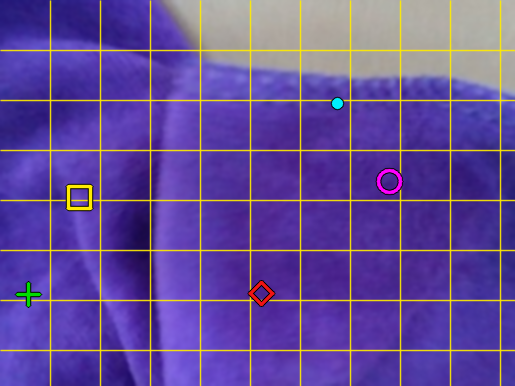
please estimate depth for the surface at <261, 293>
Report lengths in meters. 0.13 m
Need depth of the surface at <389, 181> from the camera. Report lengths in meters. 0.13 m
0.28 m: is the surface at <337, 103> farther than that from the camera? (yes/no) no
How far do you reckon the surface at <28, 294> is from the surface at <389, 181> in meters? 0.08 m
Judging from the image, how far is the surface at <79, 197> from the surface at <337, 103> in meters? 0.05 m
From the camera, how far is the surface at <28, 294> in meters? 0.14 m
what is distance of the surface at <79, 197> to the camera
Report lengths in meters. 0.13 m
